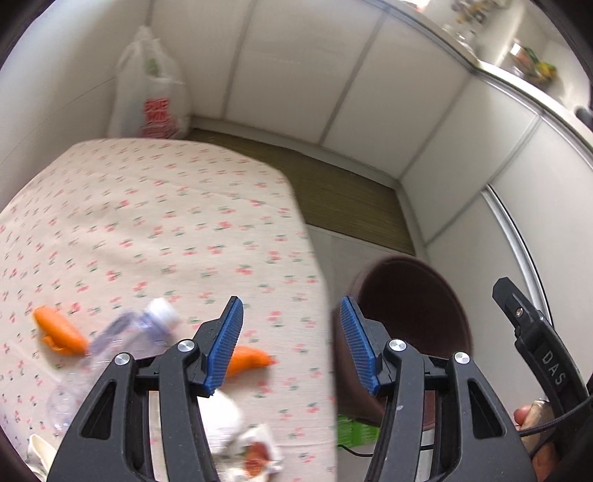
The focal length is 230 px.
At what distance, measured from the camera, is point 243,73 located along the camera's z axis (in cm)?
61.6

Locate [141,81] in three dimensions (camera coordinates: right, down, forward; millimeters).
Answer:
(-456, -499, 439)

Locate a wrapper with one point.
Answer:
[256, 456]

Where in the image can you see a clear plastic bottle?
[126,341]

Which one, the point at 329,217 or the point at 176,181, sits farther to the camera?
the point at 329,217

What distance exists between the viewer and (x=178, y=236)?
0.827 feet

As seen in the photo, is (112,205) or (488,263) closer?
(112,205)

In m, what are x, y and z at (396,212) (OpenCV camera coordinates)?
(0.450, -0.143, 0.909)

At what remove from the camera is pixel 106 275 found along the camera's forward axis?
0.19 m

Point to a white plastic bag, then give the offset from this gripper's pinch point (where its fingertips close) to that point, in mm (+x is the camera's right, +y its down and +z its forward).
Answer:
(152, 89), offset (-428, -514, 349)

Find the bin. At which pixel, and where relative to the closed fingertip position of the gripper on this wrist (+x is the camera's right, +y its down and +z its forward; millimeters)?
(415, 315), offset (231, 96, 238)

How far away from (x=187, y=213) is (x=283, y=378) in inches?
8.97

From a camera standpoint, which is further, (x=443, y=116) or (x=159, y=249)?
(x=443, y=116)

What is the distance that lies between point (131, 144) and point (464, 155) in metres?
0.91

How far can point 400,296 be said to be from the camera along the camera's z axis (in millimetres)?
368

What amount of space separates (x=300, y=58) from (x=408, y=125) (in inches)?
18.73

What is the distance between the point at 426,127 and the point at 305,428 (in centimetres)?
98.7

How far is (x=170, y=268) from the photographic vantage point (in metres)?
0.23

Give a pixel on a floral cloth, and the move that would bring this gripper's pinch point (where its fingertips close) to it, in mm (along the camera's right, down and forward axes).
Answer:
[167,223], offset (-157, -63, 126)

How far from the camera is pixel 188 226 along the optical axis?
26.4 cm

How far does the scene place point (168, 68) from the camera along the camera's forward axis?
19.45 inches

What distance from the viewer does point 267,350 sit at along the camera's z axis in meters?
0.21
